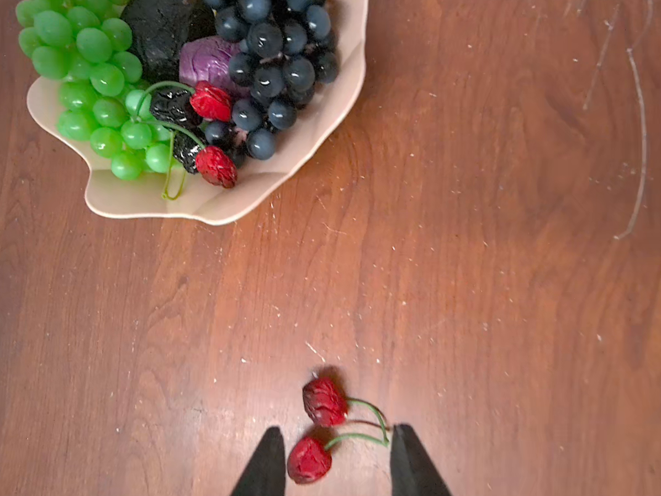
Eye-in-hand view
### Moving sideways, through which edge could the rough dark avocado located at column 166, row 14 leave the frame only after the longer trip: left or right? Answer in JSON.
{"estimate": "right"}

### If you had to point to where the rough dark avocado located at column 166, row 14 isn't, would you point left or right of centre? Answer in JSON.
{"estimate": "right"}

